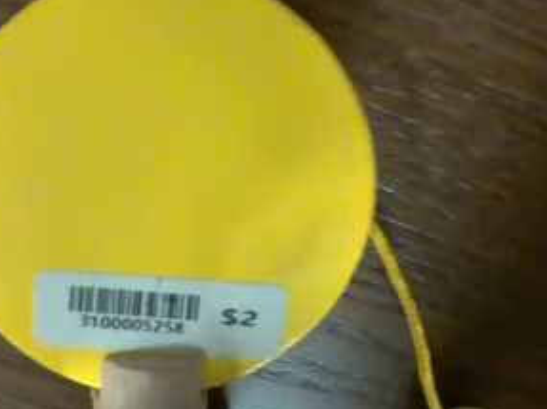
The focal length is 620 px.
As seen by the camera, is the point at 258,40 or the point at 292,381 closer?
the point at 258,40

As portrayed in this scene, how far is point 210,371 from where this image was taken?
0.076 metres

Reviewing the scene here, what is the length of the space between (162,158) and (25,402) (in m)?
0.046

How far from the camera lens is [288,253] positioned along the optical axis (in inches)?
2.89

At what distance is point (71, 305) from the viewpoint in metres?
0.070

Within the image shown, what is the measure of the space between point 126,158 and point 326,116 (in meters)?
0.022

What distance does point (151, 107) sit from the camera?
0.219ft

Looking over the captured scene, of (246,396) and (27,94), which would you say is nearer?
(27,94)

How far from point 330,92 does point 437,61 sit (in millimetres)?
17

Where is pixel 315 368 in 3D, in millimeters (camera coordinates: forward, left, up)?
(91, -6, -24)

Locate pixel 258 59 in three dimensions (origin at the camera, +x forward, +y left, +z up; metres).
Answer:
(0.068, 0.002, 0.015)

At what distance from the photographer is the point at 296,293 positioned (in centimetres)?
7.5

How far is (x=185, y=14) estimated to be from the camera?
66 mm

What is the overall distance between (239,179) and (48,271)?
0.080 feet

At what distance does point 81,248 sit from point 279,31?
0.032m

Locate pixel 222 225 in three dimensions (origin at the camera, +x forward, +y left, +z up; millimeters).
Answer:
(71, 6, -2)

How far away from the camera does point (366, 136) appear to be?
72mm

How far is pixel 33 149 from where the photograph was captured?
2.55 inches

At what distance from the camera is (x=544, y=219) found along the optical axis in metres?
0.089
